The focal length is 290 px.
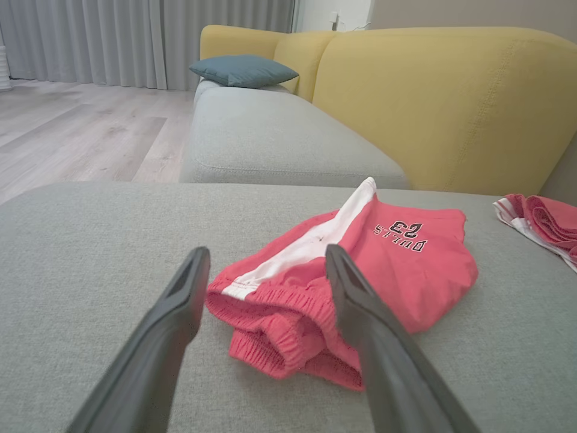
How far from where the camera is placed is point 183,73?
3.344 metres

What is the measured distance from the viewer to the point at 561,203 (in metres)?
0.408

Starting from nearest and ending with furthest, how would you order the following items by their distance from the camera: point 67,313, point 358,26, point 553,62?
point 67,313 → point 553,62 → point 358,26

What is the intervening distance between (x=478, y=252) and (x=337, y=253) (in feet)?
1.110

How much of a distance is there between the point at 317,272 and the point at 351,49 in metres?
1.254

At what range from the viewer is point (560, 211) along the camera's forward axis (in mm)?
401

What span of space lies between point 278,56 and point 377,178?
2.090m

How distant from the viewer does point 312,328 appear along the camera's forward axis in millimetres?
184

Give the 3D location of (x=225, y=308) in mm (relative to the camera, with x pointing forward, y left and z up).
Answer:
(208, 46, -67)

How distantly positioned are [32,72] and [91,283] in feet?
13.423

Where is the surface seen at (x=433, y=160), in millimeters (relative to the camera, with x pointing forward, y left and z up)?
(746, -353, 137)

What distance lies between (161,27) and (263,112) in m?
2.967

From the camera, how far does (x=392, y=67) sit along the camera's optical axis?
933 mm

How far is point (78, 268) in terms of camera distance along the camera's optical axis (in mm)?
252

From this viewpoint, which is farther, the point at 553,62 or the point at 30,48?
the point at 30,48

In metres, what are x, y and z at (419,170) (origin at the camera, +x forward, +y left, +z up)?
(0.787, -0.337, 0.118)

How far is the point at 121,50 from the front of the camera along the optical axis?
306.2 cm

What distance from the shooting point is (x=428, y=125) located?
0.764 m

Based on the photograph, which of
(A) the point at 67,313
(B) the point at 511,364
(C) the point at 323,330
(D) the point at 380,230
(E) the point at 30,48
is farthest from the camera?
(E) the point at 30,48

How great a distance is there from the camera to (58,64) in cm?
297.6

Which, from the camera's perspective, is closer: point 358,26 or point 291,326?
point 291,326

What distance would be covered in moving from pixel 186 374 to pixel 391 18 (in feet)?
5.969

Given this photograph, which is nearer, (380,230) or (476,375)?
(476,375)
